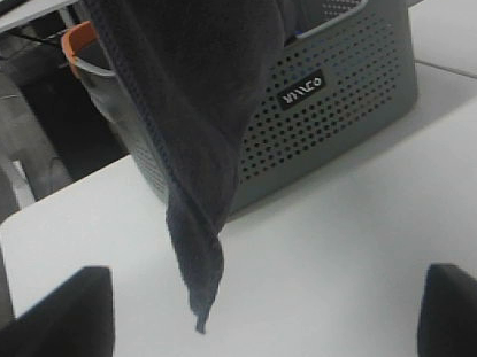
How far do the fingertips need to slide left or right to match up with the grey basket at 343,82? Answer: 7.6 cm to the right
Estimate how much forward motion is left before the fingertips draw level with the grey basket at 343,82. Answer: 39.2 cm
